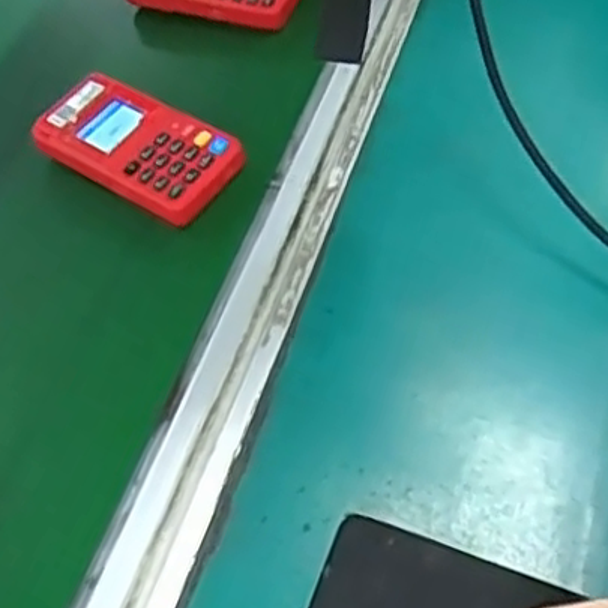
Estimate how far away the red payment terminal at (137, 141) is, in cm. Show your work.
Endpoints: (57, 101), (221, 191)
Physical span ≈ 11.2 cm
Span in the image = sqrt((221 - 57)^2 + (191 - 101)^2) = 187 px
Focal length ≈ 910 px
Distance = focal length * physical span / span in the image = 910 * 11.2 / 187 = 54.5 cm
